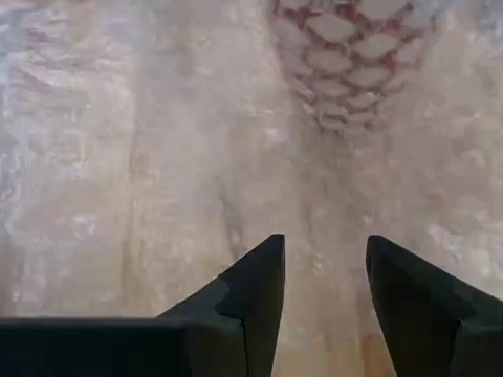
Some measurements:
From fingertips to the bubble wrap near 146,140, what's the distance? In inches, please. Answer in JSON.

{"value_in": 6.5}

